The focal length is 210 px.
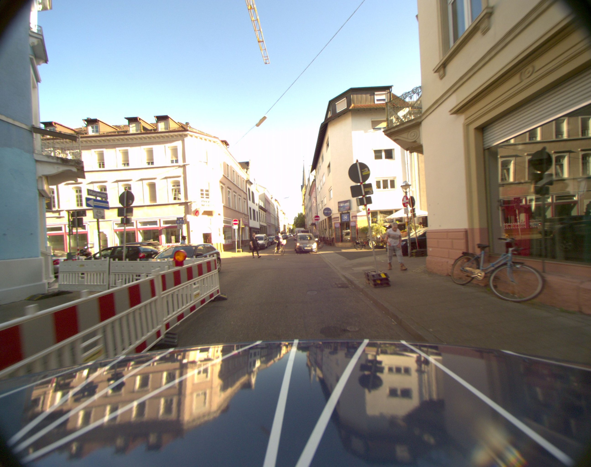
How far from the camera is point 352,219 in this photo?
1989 cm

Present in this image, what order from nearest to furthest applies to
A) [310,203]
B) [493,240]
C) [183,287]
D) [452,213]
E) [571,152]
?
[183,287] → [493,240] → [452,213] → [571,152] → [310,203]

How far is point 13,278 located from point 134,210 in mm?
16191

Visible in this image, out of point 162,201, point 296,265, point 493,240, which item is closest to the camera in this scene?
point 493,240

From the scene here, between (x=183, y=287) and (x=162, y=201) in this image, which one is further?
(x=162, y=201)

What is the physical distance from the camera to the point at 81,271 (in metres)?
6.20

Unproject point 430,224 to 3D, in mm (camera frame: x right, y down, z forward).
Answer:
(3917, -332, 6083)

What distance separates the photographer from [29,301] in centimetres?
599

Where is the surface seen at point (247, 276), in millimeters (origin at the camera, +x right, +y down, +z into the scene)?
(-2046, 1696, 8726)

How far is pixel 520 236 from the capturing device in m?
4.30

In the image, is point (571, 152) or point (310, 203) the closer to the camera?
point (571, 152)

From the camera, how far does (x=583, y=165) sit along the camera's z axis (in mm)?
6182

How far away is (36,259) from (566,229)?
12.8 meters

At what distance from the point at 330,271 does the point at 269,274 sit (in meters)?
2.64

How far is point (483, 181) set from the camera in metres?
4.42

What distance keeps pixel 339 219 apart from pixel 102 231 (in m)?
22.8

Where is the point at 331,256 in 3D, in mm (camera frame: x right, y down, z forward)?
(2335, 1389, 13921)

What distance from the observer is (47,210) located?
8.33 m

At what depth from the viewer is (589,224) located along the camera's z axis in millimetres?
3249

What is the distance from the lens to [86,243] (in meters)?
19.8

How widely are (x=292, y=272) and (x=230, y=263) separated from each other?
5.50m

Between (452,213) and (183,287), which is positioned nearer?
(183,287)

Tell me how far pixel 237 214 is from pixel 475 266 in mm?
26855
